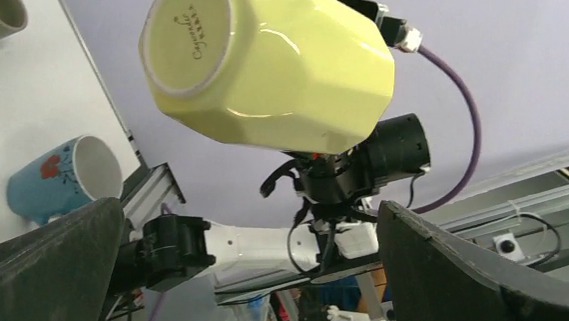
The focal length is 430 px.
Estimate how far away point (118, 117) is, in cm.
77.7
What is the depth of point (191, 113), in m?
0.16
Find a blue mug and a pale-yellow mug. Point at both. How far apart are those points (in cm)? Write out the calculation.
Blue mug: pixel (73, 176), depth ≈ 43.2 cm
Pale-yellow mug: pixel (270, 64), depth ≈ 15.6 cm
Gap across the image ≈ 20.0 cm
Depth gap = 43.2 - 15.6 = 27.6 cm
Straight-line distance = √(gap across the image² + depth gap²) = √(20.0² + 27.6²) = 34.1 cm
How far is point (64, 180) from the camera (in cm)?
43.6
